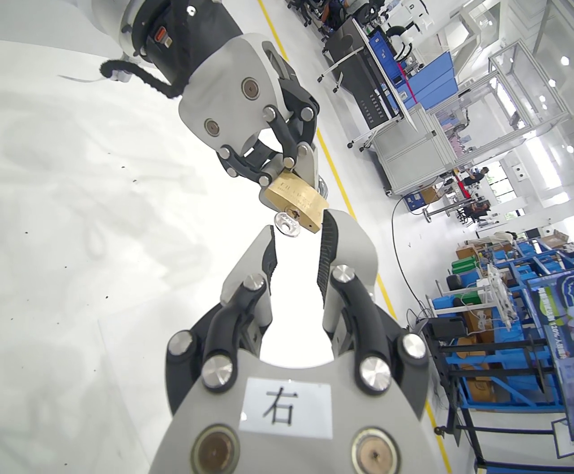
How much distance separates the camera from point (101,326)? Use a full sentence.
Along the camera's viewing axis, point (101,326) is 0.22 m out.
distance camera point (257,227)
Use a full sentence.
Along the camera's viewing axis, point (257,227) is 0.40 m out.
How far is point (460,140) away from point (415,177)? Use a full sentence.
Taking depth into account, point (460,140) and point (415,177) are 0.65 m apart.
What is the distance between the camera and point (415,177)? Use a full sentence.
The estimated depth of point (415,177) from the camera is 2.72 m.
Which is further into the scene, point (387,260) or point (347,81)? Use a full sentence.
Between point (387,260) and point (347,81), the object deeper in the scene is point (347,81).
